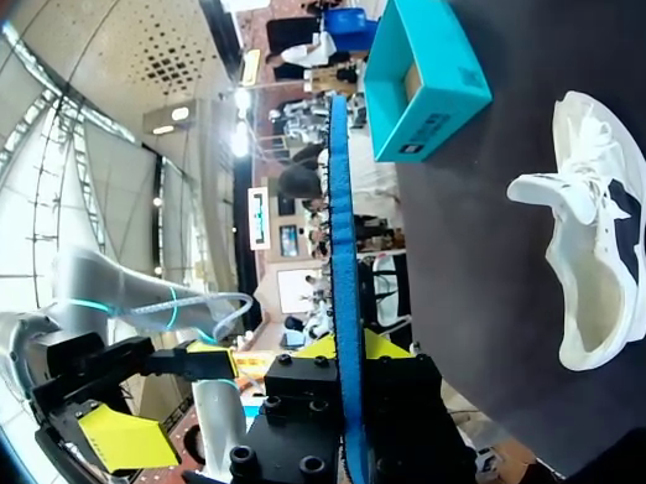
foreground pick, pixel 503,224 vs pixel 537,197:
pixel 537,197
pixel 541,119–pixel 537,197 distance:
8.7 inches
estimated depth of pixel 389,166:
46.3 inches
